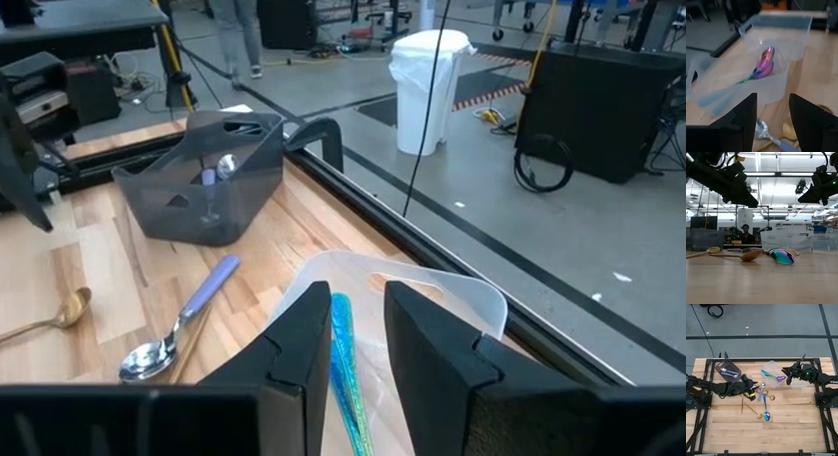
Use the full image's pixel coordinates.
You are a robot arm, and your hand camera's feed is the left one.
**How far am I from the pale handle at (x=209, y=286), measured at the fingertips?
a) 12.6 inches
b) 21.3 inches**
a) 12.6 inches

